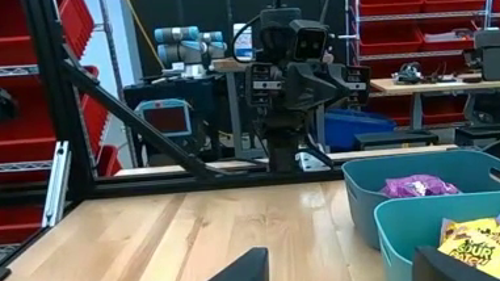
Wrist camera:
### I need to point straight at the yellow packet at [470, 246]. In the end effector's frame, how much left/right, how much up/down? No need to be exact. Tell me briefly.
You'd move 15 cm right and 13 cm down.

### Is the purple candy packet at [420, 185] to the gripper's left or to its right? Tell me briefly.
Right, I think.

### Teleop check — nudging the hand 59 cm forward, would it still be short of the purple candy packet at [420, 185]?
no

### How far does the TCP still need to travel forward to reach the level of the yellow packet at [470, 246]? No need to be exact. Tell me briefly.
Close to 25 cm.

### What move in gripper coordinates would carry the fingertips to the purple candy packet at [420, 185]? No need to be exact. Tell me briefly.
Move 14 cm right, 12 cm down and 40 cm forward.

